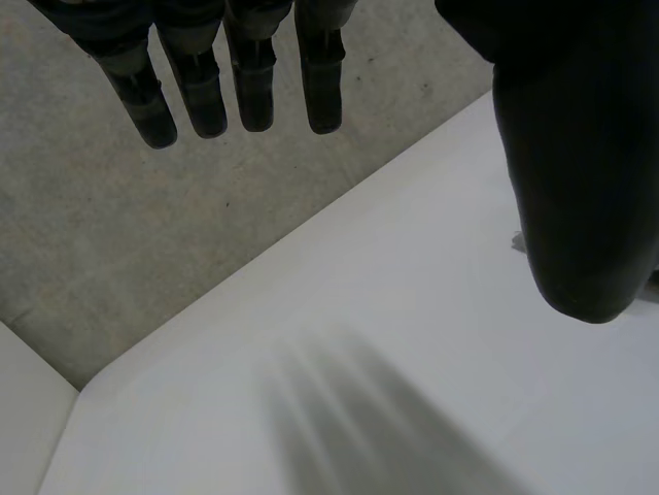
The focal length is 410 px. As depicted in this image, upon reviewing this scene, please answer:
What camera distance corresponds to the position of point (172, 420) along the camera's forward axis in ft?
1.341

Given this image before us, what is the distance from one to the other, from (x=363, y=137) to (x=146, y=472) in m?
0.588

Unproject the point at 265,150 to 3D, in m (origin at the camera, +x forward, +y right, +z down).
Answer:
(0.668, -0.108, -0.167)

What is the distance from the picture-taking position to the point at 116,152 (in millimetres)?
592

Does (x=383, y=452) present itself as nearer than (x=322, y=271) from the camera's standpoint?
Yes

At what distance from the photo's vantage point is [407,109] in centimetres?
74.4

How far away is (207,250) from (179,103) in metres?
0.230

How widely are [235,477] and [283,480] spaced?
4.8 centimetres

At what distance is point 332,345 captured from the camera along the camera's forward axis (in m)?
0.376

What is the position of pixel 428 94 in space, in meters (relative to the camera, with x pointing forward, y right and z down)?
(0.753, 0.184, -0.293)

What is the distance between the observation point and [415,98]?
74.5 cm

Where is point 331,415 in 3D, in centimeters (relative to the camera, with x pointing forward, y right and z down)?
(30.3, 0.0, 12.3)

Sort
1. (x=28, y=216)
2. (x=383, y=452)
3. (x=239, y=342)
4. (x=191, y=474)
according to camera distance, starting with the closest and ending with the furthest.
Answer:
(x=383, y=452)
(x=191, y=474)
(x=239, y=342)
(x=28, y=216)

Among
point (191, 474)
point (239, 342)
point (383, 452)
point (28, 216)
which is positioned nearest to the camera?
point (383, 452)

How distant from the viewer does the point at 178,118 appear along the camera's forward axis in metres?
0.610

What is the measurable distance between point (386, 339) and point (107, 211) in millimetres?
481

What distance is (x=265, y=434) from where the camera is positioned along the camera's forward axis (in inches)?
12.77

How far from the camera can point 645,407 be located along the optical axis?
0.198 m

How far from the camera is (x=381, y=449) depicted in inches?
10.06

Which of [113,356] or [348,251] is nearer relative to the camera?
[348,251]

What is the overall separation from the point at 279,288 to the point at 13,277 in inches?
15.43

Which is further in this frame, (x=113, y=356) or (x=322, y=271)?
(x=113, y=356)

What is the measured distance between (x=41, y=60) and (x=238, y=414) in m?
0.535
